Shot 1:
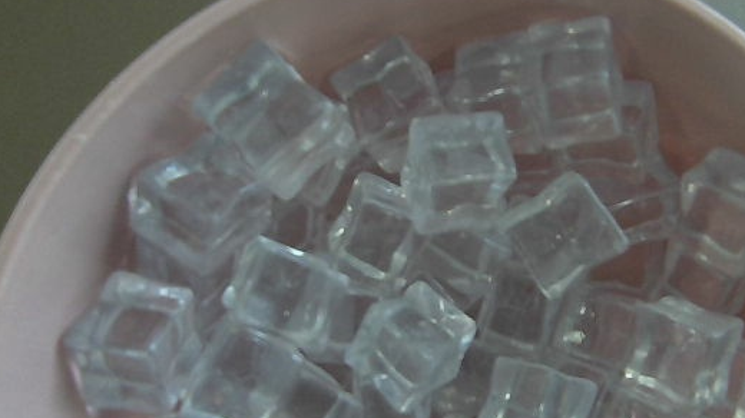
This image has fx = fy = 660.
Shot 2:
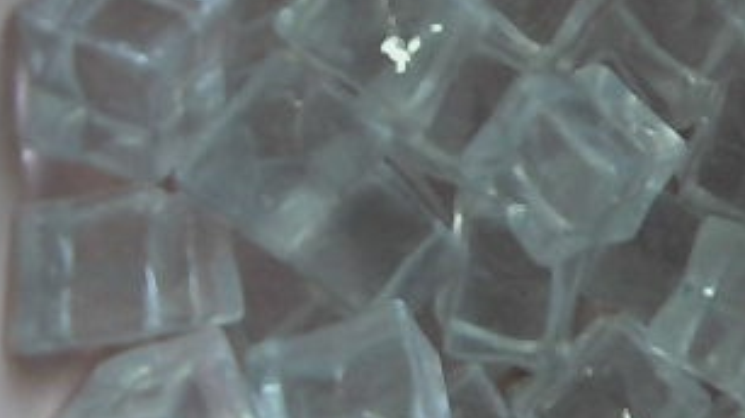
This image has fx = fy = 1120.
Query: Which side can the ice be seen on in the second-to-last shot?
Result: left
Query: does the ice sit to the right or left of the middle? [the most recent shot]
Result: right
